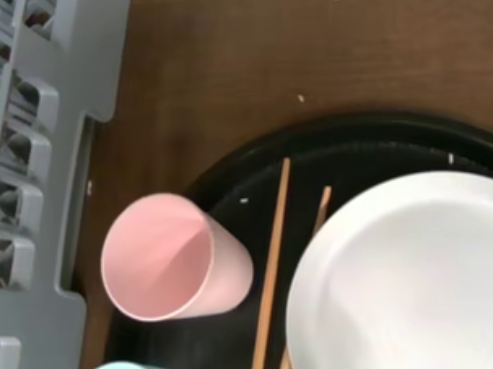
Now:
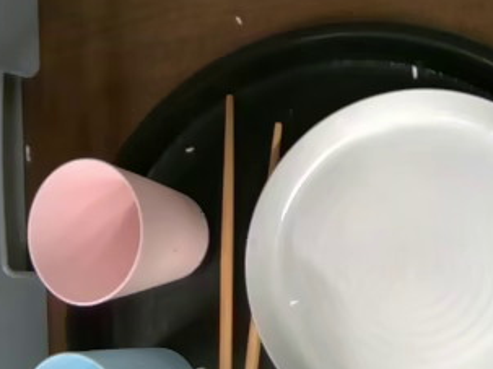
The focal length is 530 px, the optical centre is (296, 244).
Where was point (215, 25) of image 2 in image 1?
[279, 99]
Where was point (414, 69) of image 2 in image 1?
[450, 155]
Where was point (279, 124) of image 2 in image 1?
[328, 187]
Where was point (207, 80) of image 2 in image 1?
[268, 143]
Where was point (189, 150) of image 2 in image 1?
[243, 201]
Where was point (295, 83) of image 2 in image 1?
[345, 155]
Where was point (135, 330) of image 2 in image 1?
[170, 357]
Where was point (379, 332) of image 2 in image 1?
out of view
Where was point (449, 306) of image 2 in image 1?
[466, 360]
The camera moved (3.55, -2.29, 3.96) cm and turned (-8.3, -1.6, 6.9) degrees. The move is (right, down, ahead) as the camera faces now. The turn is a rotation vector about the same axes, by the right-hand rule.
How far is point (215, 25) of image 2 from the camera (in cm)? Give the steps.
Same point in image 1: (279, 99)
Lens distortion: small
With the camera's turn undone = (279, 99) rotated by (8.3, 1.6, -6.9) degrees = (270, 15)
Shift in x = 270 - 215 = 55 px
Pixels from centre = 270 - 296 = -26 px
Depth = (focal length * move right - pixels from centre * move ahead) / shift = (530 * 3.55 - (-26) * 3.96) / 55 = (1881.5 - (-102.96)) / 55 = 1984.46 / 55 = 36.1 cm
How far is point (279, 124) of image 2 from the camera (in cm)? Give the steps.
Same point in image 1: (328, 187)
Lens distortion: small
With the camera's turn undone = (328, 187) rotated by (8.3, 1.6, -6.9) degrees = (332, 103)
Shift in x = 332 - 279 = 53 px
Pixels from centre = 332 - 296 = 36 px
Depth = (focal length * move right - pixels from centre * move ahead) / shift = (530 * 3.55 - 36 * 3.96) / 53 = (1881.5 - 142.56) / 53 = 1738.94 / 53 = 32.8 cm
